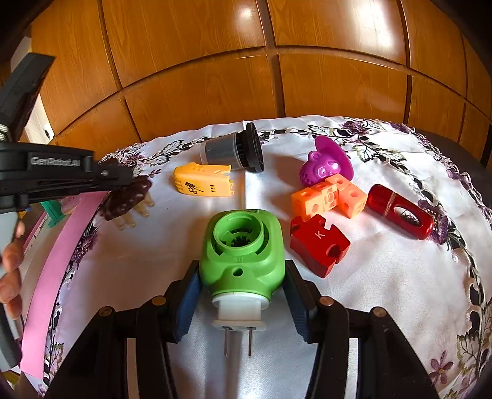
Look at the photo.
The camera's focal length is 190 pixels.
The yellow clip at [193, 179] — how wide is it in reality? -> Around 3.3 cm, I'd say.
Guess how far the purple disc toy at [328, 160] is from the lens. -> The purple disc toy at [328, 160] sits about 16.0 cm away.
